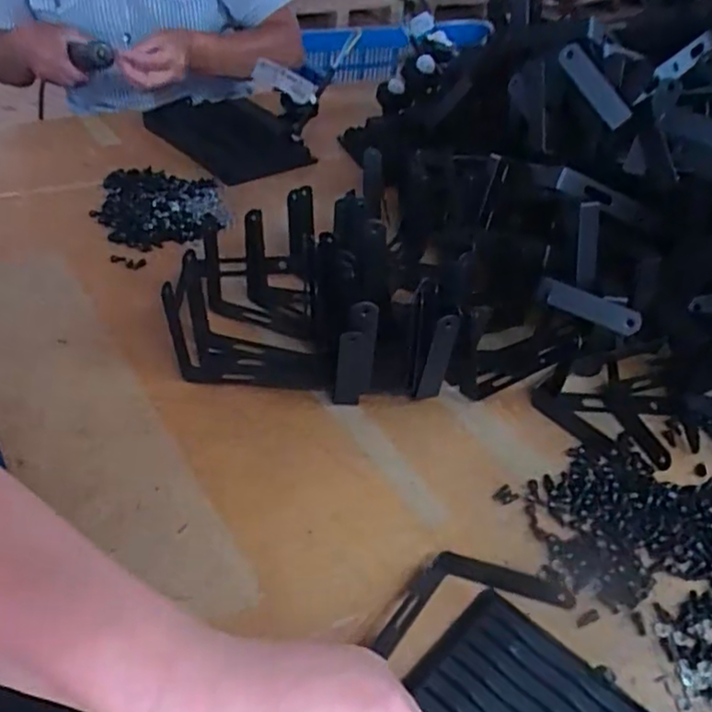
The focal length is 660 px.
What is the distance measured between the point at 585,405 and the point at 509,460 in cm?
10.0

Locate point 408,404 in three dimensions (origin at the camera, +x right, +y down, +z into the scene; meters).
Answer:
(0.041, 0.038, 0.517)

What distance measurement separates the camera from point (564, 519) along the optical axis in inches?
17.72

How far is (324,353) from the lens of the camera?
0.54 metres

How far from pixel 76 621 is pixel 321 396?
29.3 centimetres

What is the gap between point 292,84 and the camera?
2.493ft

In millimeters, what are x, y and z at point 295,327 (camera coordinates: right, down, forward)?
(-52, -24, 570)

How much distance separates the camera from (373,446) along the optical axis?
1.572 feet

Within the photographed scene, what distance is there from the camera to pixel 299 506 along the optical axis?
43.3 centimetres

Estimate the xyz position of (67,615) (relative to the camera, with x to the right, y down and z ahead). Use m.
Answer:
(-0.105, 0.094, 0.241)

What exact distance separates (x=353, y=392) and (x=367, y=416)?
0.83 inches

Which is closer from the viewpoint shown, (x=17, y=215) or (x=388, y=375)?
(x=388, y=375)

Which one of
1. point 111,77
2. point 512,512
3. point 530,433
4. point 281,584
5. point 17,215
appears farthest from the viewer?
point 111,77

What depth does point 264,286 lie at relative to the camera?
2.030 ft

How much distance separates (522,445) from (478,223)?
0.24 m

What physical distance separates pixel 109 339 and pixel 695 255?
1.600ft

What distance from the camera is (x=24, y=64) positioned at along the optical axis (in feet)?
3.17

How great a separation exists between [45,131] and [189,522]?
63.3 centimetres

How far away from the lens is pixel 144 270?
0.61m

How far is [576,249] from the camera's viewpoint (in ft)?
1.75

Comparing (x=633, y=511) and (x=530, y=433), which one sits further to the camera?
(x=530, y=433)

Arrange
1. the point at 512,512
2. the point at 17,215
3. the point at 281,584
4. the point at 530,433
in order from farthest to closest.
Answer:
the point at 17,215
the point at 530,433
the point at 512,512
the point at 281,584

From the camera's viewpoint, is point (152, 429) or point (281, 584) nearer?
point (281, 584)
